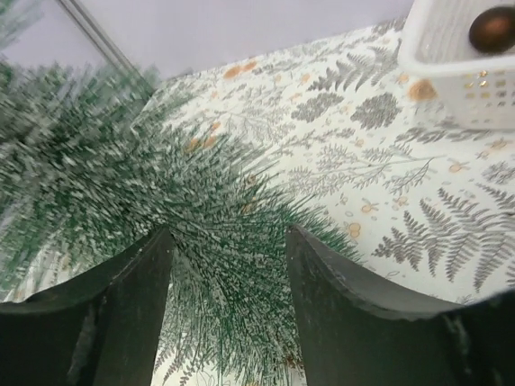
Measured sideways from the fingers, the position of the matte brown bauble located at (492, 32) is 0.273 m to the right.
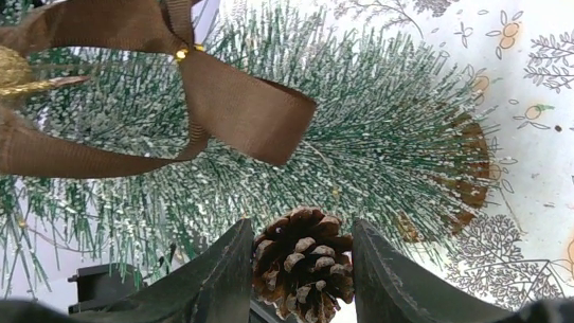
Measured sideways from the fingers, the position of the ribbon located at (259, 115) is 0.011 m to the left.
